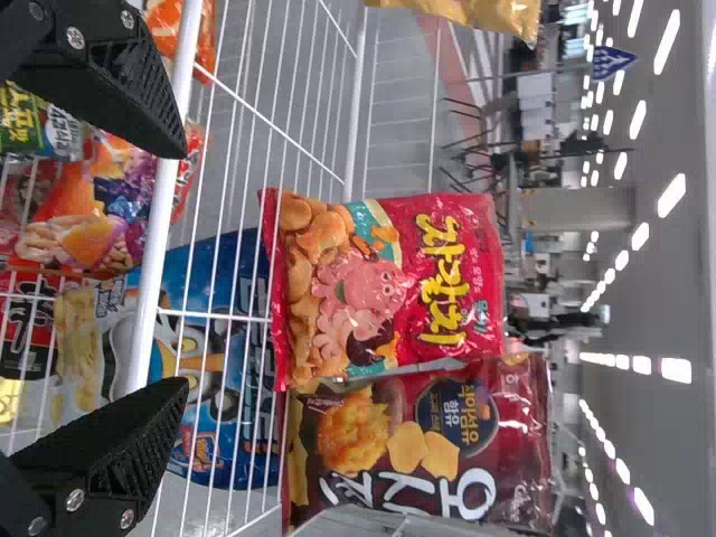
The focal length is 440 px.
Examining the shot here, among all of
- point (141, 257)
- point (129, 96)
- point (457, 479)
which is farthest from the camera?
point (141, 257)

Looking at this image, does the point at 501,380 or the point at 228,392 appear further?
the point at 228,392

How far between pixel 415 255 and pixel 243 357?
0.206 m

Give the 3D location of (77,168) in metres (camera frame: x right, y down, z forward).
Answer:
(-0.280, -0.096, 0.429)

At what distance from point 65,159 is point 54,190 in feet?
0.133

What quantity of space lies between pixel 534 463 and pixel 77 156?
0.521 meters

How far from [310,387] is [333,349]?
52mm

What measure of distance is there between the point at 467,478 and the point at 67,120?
500 millimetres

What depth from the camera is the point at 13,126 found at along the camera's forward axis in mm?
400

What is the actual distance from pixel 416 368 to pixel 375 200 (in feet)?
0.540

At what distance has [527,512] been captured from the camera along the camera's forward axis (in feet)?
1.241

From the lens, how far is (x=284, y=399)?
1.368 feet

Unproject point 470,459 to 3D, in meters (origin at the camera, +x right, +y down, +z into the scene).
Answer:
(0.089, 0.161, 0.364)

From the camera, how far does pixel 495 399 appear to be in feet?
1.223

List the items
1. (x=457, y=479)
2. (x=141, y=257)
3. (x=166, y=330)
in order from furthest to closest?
(x=141, y=257) > (x=166, y=330) > (x=457, y=479)

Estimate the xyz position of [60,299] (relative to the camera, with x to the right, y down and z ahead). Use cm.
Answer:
(-32.5, 3.6, 47.0)

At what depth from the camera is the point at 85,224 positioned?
1.433 feet

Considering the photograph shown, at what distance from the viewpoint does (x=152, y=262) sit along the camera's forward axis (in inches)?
10.33

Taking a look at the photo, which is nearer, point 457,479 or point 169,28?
point 457,479

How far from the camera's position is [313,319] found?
0.371 meters

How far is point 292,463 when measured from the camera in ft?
1.312

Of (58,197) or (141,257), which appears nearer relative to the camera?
(58,197)

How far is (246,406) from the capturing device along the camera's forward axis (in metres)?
0.445
